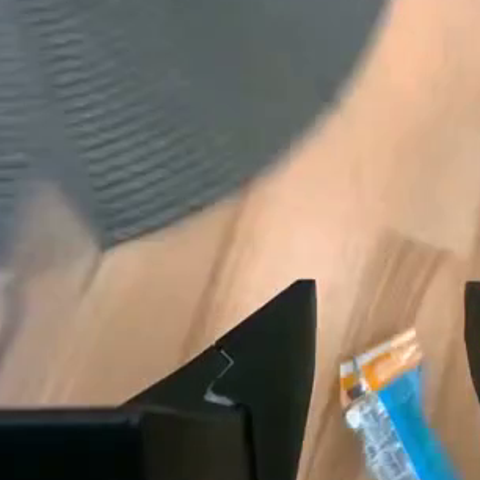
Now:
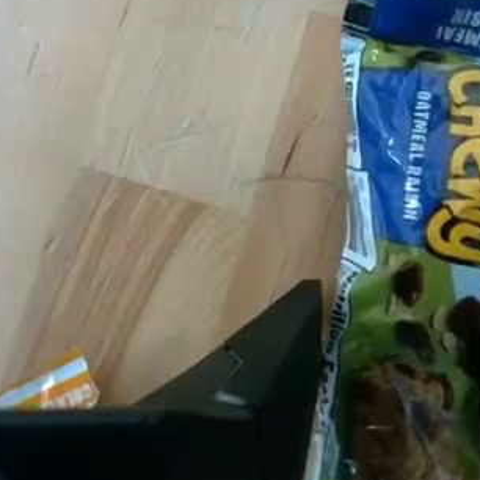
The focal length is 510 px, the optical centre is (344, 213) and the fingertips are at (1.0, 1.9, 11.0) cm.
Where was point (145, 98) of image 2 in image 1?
[412, 194]
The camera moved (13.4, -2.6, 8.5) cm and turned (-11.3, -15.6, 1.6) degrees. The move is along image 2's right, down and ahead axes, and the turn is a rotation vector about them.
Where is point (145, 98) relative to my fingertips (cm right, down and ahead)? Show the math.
Match in image 1: (412, 194)
Lens distortion: small
With the camera's turn undone = (412, 194) rotated by (11.3, 15.6, -1.6) degrees = (565, 81)
Shift in x = 565 - 145 = 420 px
Pixels from centre = 565 - 344 = 221 px
Depth = (focal length * move right - pixels from centre * move ahead) / shift = (510 * 13.4 - 221 * 8.5) / 420 = (6834 - 1878.5) / 420 = 4955.5 / 420 = 11.8 cm
Right of the camera = (x - centre x) * depth / focal length = (145 - 344) * 11.8 / 510 = -4.6 cm
Down from the camera = (y - centre y) * depth / focal length = (98 - 213) * 11.8 / 510 = -2.7 cm
From the fingertips = (right, down, depth) - fingertips = (-4.6, -2.7, 11.8) - (1.0, 1.9, 11.0) = (-5.6, -4.6, 0.8) cm
Between the fingers? no
